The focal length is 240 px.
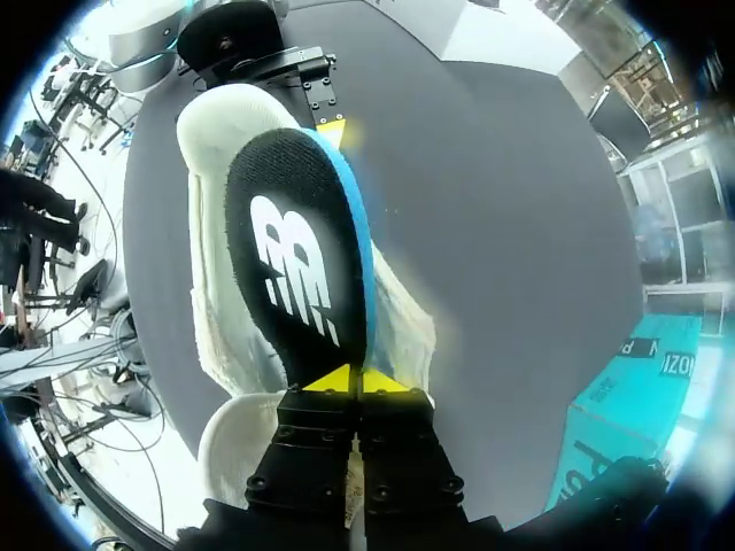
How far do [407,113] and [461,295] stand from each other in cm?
16.9

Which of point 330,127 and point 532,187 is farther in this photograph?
point 532,187

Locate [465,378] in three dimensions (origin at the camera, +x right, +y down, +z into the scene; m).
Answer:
(0.088, 0.083, 0.175)

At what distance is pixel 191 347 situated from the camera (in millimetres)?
168

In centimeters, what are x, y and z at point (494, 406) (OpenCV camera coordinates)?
(12.4, 11.9, 17.5)

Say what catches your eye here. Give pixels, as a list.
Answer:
- insole [300,269]

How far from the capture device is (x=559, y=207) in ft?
0.61

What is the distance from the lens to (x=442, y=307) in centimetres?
17.7

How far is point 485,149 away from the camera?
0.604 ft

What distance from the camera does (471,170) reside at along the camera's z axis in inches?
7.18

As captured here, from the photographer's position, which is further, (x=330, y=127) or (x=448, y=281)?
(x=448, y=281)

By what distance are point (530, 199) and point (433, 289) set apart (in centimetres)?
14.0

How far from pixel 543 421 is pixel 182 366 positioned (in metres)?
0.38

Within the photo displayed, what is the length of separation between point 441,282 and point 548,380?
6.66 inches

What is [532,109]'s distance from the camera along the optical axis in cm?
19.1

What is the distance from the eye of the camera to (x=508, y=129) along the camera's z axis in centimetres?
18.7

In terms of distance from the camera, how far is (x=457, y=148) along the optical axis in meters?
0.18
